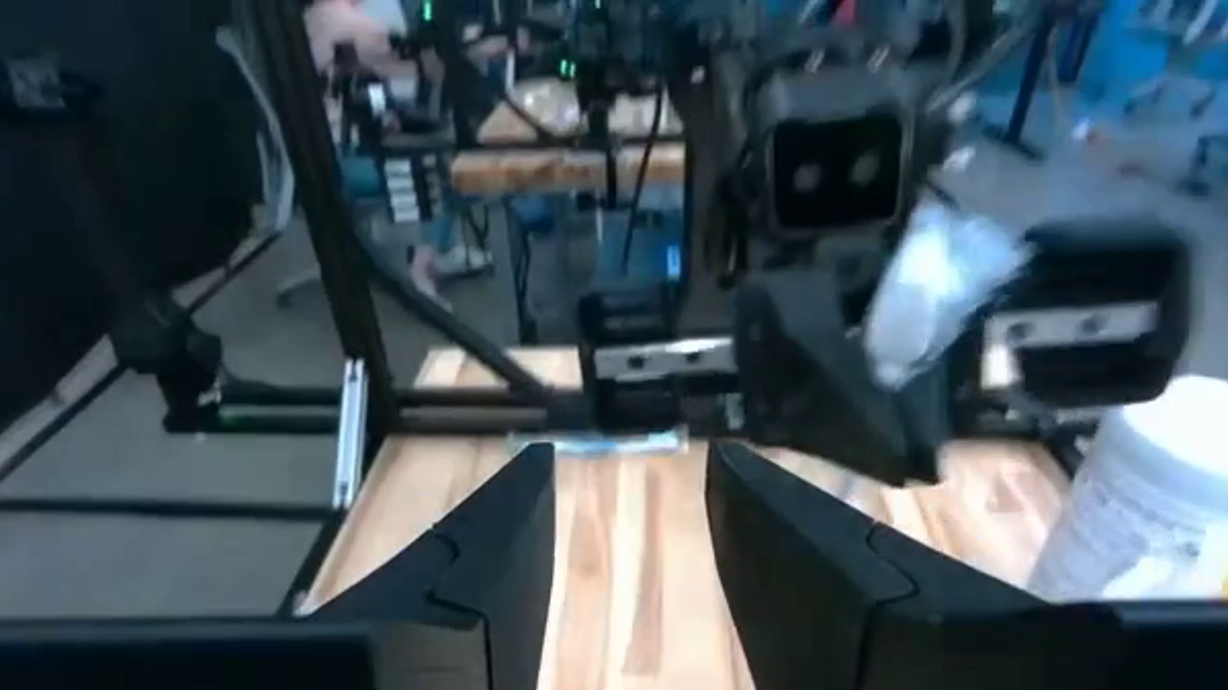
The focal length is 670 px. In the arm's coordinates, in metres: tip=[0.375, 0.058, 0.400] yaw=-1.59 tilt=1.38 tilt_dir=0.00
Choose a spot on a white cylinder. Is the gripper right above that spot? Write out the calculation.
White cylinder: pixel (1153, 490)
Where the gripper would land: below the picture
Gap right in the picture ≈ 0.314 m
Gap up in the picture ≈ 0.216 m
Picture right, in the arm's axes = (cos(yaw), sin(yaw)) = (cos(-1.59), sin(-1.59)) = (-0.019, -1.000)
Picture up, in the arm's axes = (-sin(yaw), cos(yaw)) = (1.000, -0.019)
Move = gap right × picture right + gap up × picture up = 0.314 × (-0.019, -1.000) + 0.216 × (1.000, -0.019) = (0.210, -0.318) m
Goal = tip + move = (0.375, 0.058) + (0.210, -0.318) = (0.585, -0.260) m
Distance to move = √(0.210² + (-0.318)²) = 0.381 m
Lined up (within 0.02 m)? 0.381 ≥ 0.02, so no
